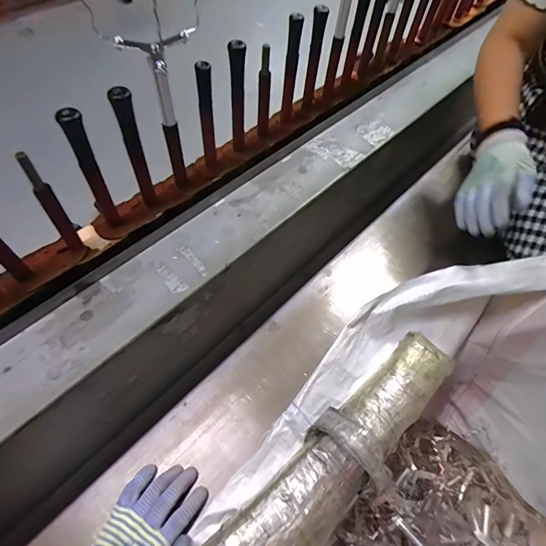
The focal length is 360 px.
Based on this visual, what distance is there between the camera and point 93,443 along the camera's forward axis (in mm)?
449

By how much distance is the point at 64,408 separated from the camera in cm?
35.9

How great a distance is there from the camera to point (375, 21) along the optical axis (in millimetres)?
581

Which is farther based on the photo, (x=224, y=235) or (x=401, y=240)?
(x=401, y=240)

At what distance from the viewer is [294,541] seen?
0.391 metres

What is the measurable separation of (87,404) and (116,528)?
16.0 centimetres

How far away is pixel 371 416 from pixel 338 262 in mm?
282

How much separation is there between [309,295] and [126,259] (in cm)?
30.7

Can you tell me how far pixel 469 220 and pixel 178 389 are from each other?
1.662 ft

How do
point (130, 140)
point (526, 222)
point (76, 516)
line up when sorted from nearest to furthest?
point (130, 140) → point (76, 516) → point (526, 222)

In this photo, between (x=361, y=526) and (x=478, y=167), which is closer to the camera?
(x=478, y=167)

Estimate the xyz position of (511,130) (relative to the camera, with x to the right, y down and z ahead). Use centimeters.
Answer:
(37.8, -22.6, 56.8)

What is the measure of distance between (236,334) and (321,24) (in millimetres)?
459

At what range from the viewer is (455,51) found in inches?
29.22

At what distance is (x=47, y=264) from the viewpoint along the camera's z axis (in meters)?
0.396

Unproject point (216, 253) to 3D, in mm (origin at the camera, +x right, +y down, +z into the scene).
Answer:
(-70, -25, 444)

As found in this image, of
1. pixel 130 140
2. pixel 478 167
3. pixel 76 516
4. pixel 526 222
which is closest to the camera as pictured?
pixel 130 140

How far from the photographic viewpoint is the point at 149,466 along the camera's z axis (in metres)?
0.464

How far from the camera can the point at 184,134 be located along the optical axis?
17.32 inches

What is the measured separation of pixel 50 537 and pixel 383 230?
68.9cm

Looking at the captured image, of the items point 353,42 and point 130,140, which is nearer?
point 130,140

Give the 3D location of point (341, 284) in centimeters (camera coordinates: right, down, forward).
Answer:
(12.0, 2.0, 63.4)

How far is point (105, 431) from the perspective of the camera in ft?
1.486
